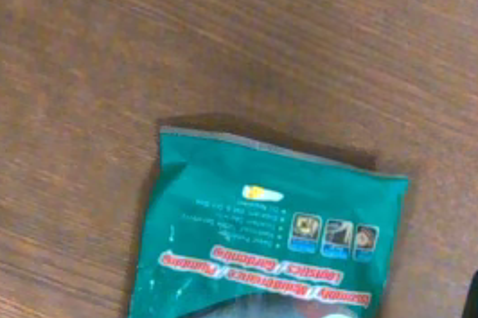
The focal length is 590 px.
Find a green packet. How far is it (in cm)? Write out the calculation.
Position in the image: (272, 220)
Opposite edges: (136, 271), (375, 316)
Size in the image = sqrt((375 - 136)^2 + (316 - 271)^2) = 243 px
Actual size ≈ 13.2 cm
Depth = focal length * actual size / size in the image = 590 * 13.2 / 243 = 32.0 cm
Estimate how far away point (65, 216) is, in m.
0.33
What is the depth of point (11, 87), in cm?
33.6
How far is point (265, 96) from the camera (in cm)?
34.3
